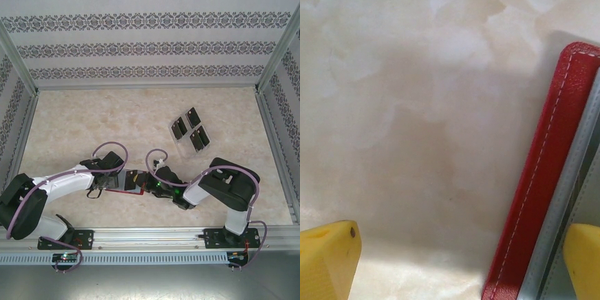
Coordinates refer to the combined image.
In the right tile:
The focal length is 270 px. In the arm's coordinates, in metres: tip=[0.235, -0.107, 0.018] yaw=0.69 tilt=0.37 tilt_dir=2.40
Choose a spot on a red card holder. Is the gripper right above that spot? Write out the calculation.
Red card holder: at (541, 177)
Going straight down, the gripper lands at: (465, 223)
Error right in the picture: about 0.027 m
Error up in the picture: about 0.020 m
Picture right, in the arm's axes = (cos(yaw), sin(yaw)) = (cos(0.69), sin(0.69)) = (0.771, 0.637)
Picture up, in the arm's axes = (-sin(yaw), cos(yaw)) = (-0.637, 0.771)
Move = error right * picture right + error up * picture up = 0.027 * (0.771, 0.637) + 0.020 * (-0.637, 0.771) = (0.008, 0.033) m
New position = tip + move = (0.235, -0.107) + (0.008, 0.033) = (0.243, -0.074) m
Length of the move = sqrt(0.008^2 + 0.033^2) = 0.034 m
Lined up (within 0.02 m)? 0.034 >= 0.02, so no
